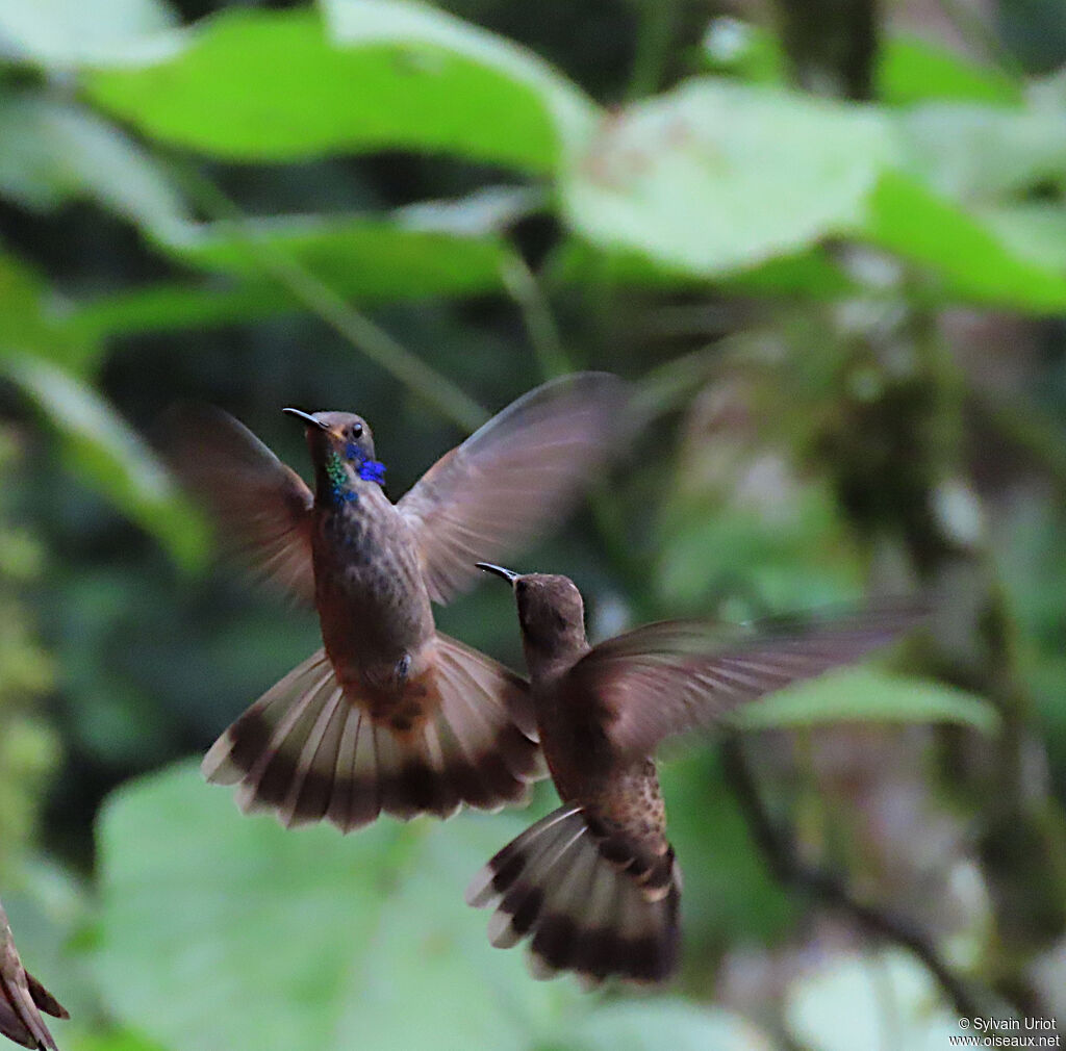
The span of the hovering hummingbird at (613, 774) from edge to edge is 0.085 m.
